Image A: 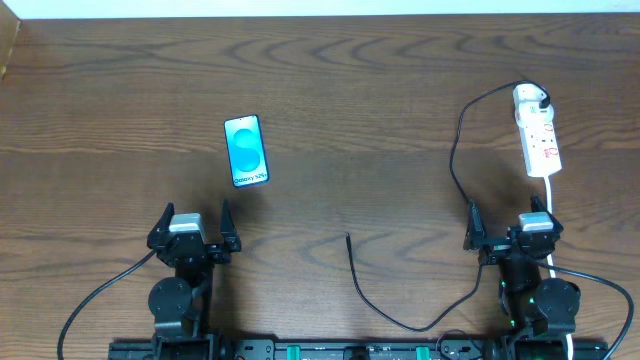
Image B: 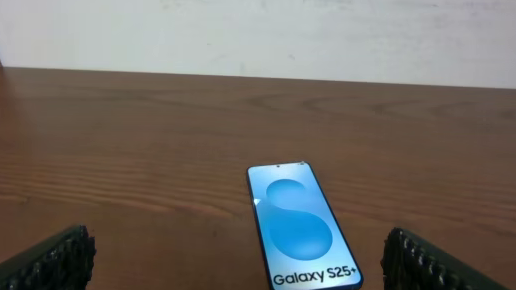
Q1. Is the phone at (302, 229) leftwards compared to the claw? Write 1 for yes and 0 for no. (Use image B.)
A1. 0

